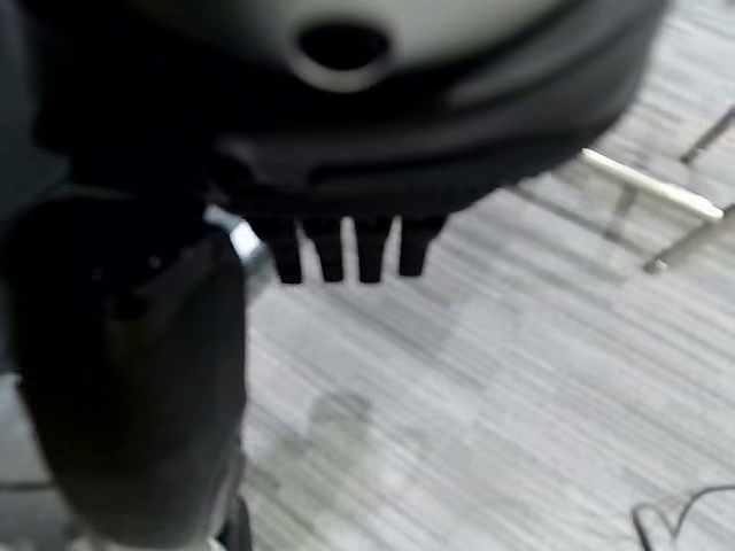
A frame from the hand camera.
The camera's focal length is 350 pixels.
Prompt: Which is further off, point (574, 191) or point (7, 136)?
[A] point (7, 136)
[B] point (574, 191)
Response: B

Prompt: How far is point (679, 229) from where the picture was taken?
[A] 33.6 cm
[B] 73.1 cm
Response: B

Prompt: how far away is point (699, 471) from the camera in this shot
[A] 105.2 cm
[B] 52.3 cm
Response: B

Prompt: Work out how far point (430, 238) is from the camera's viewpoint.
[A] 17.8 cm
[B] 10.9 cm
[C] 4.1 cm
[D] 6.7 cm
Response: B

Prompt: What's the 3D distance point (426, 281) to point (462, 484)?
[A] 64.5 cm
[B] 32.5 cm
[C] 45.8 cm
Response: B

